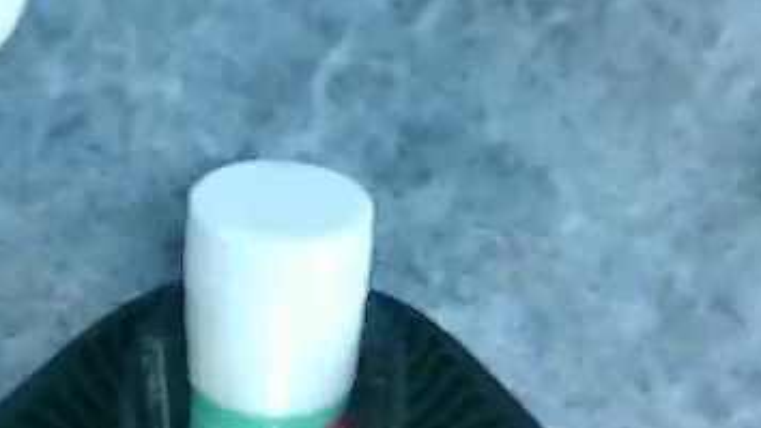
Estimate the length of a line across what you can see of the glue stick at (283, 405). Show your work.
Physical size ~ 1.8 cm
Opposite edges: (192, 405), (345, 405)
Apparent size = 345 - 192 = 153 px
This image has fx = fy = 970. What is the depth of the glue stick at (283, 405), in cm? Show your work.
Depth = focal length * physical size / apparent size = 970 * 1.8 / 153 = 11.4 cm
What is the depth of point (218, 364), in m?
0.113
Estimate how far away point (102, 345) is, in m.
0.114
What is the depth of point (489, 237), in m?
0.119
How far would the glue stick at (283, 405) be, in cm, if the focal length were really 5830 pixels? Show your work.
Depth = focal length * physical size / apparent size = 5830 * 1.8 / 153 = 68.6 cm
